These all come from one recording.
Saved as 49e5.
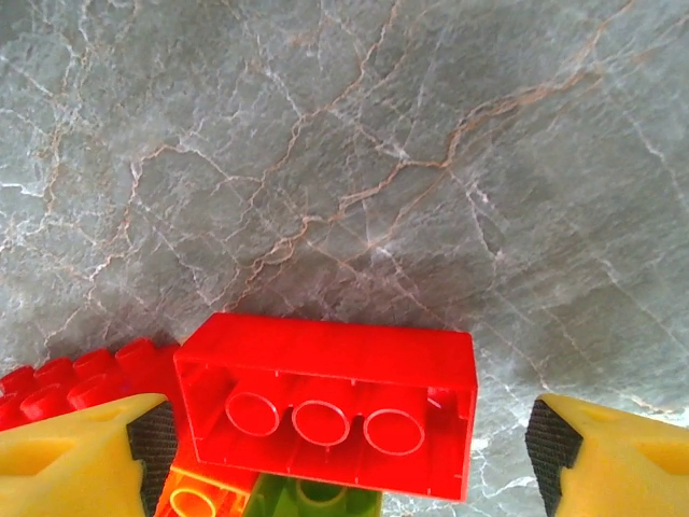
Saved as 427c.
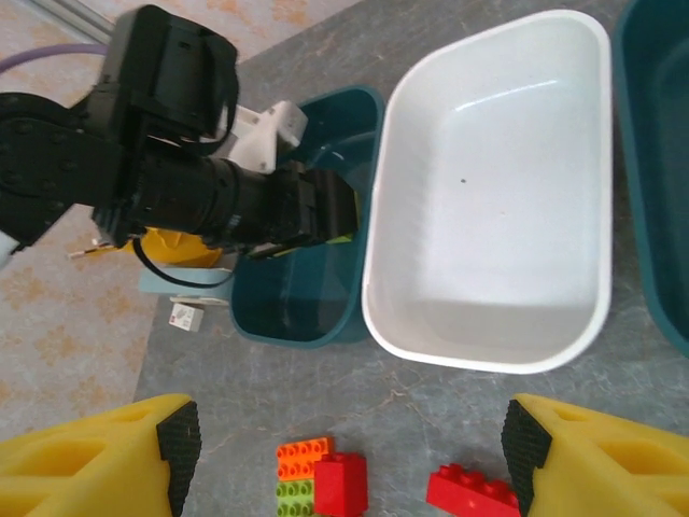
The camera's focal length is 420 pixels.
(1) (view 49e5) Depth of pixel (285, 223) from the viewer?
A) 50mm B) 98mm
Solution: B)
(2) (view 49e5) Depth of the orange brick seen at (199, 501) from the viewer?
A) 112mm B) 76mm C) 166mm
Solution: A)
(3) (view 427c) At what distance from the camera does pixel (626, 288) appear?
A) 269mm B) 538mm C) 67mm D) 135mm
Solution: A)
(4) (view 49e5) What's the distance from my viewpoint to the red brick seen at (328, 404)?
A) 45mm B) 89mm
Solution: B)
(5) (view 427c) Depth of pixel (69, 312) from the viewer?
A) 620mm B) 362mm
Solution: A)
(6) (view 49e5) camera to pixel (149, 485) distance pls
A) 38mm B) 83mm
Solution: B)
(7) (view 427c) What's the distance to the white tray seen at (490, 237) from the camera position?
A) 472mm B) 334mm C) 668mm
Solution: B)
